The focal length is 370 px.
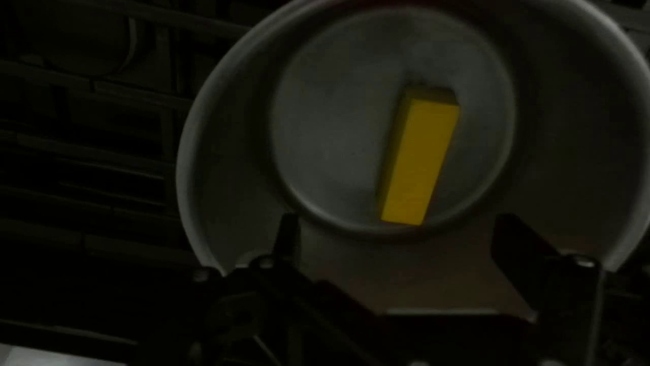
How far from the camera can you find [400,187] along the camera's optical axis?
220mm

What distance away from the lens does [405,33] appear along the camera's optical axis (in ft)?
0.668

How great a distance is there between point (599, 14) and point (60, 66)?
28.7 cm

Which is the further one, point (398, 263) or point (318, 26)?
point (398, 263)

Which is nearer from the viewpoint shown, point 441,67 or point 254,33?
point 254,33

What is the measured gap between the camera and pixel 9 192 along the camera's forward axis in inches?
11.40

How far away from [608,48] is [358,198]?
0.168 m

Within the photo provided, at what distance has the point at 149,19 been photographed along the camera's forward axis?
206 mm

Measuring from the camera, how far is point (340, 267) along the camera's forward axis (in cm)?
25.3

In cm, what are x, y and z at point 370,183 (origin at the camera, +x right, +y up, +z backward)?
(2.9, 0.2, -25.5)

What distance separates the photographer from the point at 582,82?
0.154 metres

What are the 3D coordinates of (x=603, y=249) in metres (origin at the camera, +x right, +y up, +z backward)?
(0.121, -0.028, -0.164)

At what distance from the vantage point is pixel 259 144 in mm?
230

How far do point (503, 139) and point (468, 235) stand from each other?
66mm

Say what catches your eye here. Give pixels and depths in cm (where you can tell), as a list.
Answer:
- yellow cube [422, 157]: 20.8 cm
- big steel pot [223, 101]

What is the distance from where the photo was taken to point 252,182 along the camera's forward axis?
229 millimetres

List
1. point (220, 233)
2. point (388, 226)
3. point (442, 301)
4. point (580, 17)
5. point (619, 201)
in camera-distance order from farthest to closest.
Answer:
1. point (388, 226)
2. point (442, 301)
3. point (220, 233)
4. point (619, 201)
5. point (580, 17)

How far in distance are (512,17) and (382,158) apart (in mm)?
106
